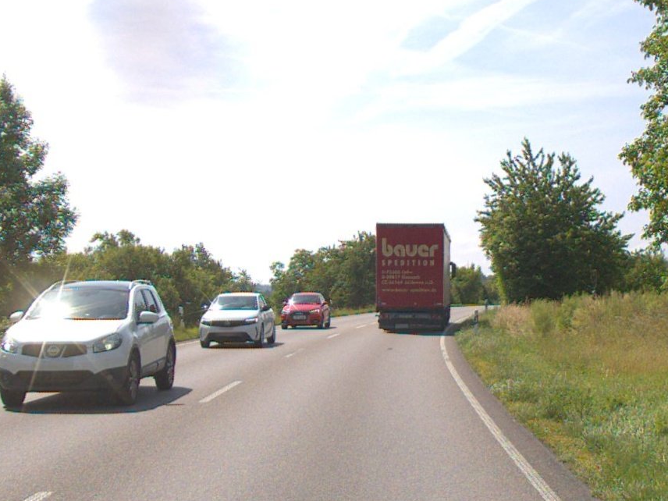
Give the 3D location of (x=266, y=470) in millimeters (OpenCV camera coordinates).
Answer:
(-577, 1809, 10821)

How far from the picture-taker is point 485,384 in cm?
2133

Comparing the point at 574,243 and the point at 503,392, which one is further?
the point at 574,243

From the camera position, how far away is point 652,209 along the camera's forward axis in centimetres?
2912

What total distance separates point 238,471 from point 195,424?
12.7 ft

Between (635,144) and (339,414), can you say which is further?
(635,144)

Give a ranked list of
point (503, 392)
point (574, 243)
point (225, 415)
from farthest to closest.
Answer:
point (574, 243) → point (503, 392) → point (225, 415)

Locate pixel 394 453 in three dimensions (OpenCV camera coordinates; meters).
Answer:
(0.59, 1.87, 12.10)

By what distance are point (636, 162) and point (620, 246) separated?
1506 inches

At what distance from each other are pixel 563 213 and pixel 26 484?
60050mm

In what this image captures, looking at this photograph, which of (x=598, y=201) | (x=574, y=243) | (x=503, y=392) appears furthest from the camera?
(x=598, y=201)

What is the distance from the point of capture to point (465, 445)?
41.7ft

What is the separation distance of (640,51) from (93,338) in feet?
64.7

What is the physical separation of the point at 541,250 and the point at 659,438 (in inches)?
2247

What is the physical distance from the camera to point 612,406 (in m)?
14.8

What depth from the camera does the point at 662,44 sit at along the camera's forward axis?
30.0 m

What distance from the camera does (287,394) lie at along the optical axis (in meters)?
19.0

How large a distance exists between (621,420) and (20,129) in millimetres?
40500

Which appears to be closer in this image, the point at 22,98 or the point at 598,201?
the point at 22,98

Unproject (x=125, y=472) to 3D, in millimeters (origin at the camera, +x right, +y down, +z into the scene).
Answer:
(-1788, 1816, 10839)

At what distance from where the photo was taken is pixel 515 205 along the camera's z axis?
222 feet

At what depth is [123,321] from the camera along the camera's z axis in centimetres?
1819

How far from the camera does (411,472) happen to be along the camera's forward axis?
10.7 metres
